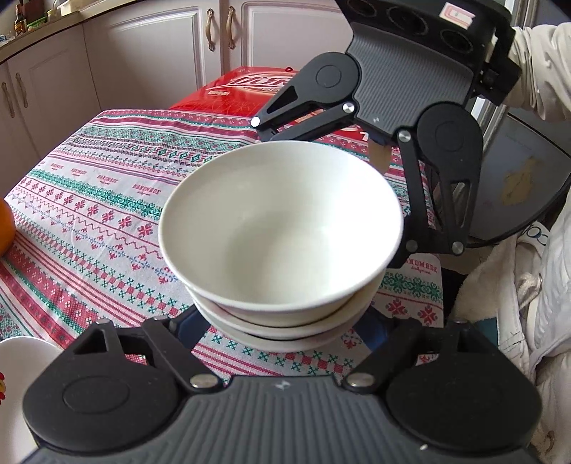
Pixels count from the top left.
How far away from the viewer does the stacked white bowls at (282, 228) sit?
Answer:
16.3 centimetres
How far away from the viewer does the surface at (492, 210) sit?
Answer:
78.5 centimetres
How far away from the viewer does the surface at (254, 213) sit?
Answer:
16.1 centimetres
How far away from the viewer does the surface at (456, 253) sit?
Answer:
13.1 centimetres
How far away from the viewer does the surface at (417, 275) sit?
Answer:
21.2 centimetres
